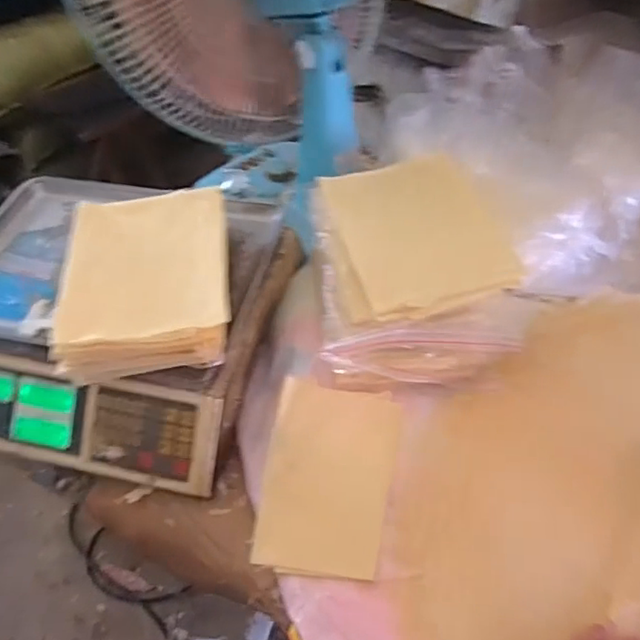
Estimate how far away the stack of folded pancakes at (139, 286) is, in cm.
55.1
